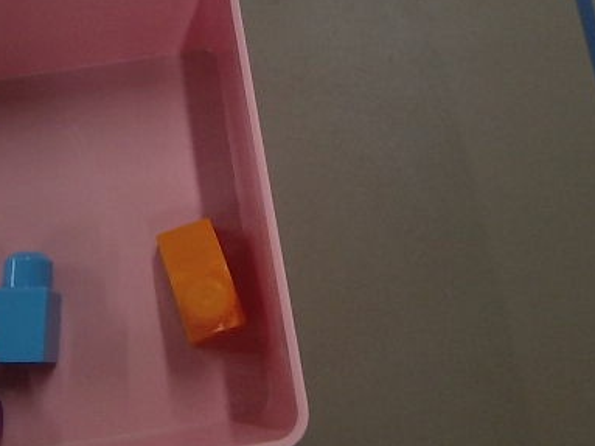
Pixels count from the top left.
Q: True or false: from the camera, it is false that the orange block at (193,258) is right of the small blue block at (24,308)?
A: False.
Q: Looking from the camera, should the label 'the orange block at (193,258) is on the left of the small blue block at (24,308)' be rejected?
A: Yes.
